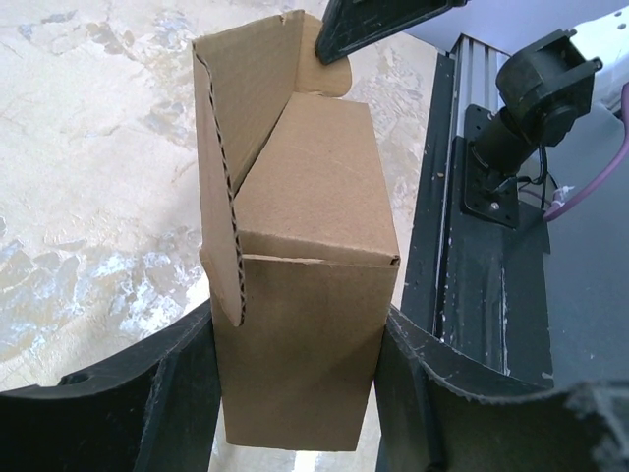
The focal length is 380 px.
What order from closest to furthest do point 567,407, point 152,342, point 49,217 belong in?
point 567,407 → point 152,342 → point 49,217

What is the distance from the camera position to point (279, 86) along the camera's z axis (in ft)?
0.57

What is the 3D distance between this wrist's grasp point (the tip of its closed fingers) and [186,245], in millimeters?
205

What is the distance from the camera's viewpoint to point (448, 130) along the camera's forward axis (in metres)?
0.51

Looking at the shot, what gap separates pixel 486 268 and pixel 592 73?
0.664ft

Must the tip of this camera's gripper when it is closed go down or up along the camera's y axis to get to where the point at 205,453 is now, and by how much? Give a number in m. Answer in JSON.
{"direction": "down", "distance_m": 0.038}

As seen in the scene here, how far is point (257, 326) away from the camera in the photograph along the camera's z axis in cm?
10.9

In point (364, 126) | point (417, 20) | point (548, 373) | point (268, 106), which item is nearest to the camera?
point (268, 106)

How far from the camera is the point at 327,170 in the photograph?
133mm

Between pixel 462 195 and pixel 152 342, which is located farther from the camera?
pixel 462 195

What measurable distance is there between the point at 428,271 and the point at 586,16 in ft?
1.72

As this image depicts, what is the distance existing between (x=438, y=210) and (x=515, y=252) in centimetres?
9.3

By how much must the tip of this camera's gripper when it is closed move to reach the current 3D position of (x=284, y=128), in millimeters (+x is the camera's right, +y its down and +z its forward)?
(-7, -71, 13)

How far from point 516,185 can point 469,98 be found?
0.16 m

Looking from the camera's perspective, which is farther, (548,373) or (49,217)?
(548,373)

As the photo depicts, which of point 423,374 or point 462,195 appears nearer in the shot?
point 423,374

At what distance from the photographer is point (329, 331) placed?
110 millimetres

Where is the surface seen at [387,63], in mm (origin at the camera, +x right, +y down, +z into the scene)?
(97, -255, 553)

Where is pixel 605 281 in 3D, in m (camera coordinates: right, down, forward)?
(0.324, 0.048, 0.430)

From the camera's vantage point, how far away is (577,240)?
452 mm

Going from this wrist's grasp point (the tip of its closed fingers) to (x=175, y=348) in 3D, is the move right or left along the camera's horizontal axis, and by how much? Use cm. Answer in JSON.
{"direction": "left", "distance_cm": 2.6}

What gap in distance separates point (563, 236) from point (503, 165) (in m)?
0.11

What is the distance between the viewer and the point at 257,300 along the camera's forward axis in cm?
10.4

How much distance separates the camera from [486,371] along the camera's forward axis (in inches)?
3.10

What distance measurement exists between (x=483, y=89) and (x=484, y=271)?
0.33 m

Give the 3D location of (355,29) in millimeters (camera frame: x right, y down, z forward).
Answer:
(20, -124, 225)

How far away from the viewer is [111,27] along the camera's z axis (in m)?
0.43
